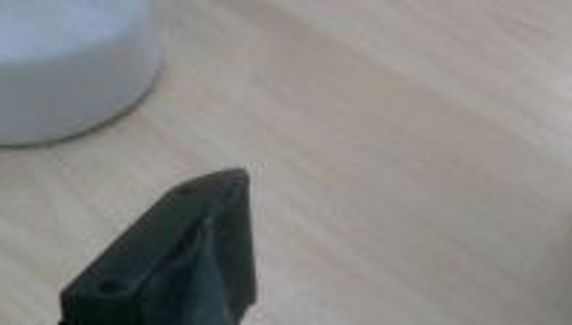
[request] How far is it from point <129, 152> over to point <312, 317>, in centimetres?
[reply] Roughly 8.6 centimetres.
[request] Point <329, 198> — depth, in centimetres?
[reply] That's 19.9 centimetres.
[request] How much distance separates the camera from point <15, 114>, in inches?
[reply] It's about 8.3 inches away.
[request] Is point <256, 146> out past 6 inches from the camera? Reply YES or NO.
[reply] YES
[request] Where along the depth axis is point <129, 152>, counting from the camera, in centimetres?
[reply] It's 21.7 centimetres away.
